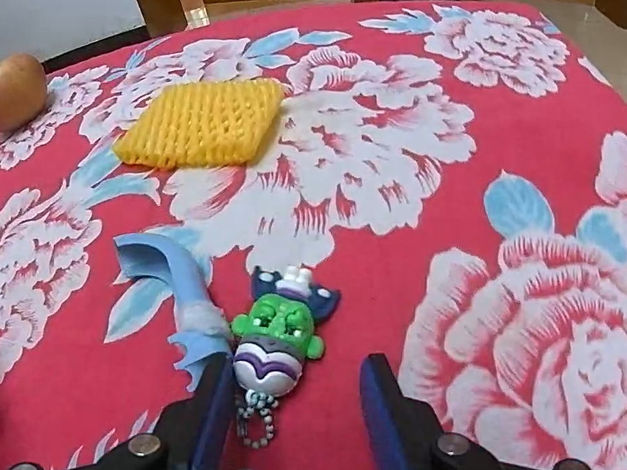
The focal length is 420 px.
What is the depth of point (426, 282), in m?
0.14
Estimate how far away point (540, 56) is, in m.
0.23
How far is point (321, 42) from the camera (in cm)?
26.6
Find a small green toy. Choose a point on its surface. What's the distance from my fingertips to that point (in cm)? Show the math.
Where the fingertips would meet: at (297, 376), depth ~ 12.9 cm
Small green toy: at (278, 339), depth ~ 12.3 cm
Ahead = object depth - fingertip depth = 12.3 - 12.9 = -0.6 cm
Right of the fingertips ~ -0.6 cm
Down from the fingertips ~ -1.3 cm
Distance = sqrt(ahead**2 + right**2 + down**2) = sqrt((-0.6)**2 + (-0.6)**2 + (-1.3)**2) = 1.6 cm
